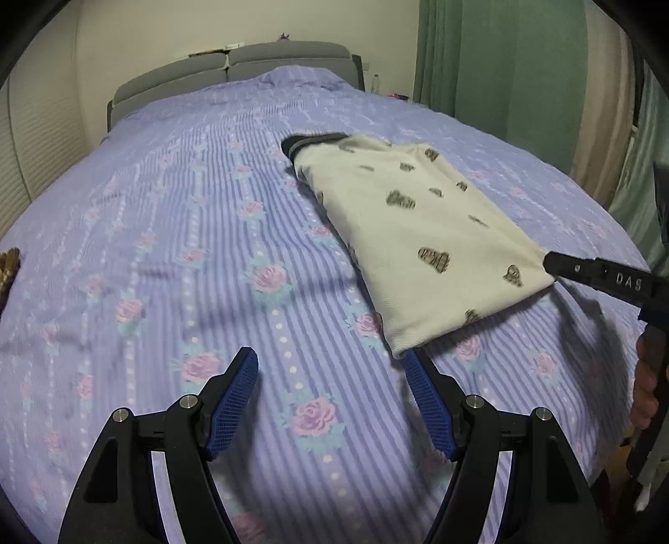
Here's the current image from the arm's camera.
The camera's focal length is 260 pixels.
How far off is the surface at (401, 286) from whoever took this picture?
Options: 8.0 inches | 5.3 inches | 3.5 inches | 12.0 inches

5.3 inches

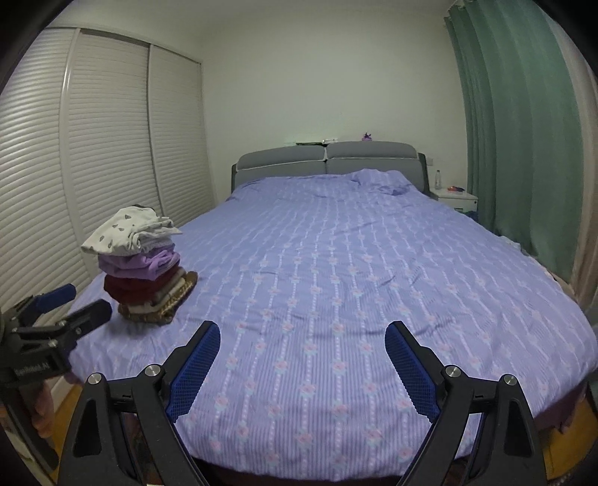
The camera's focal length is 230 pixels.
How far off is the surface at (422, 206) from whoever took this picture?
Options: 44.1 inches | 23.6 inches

44.1 inches

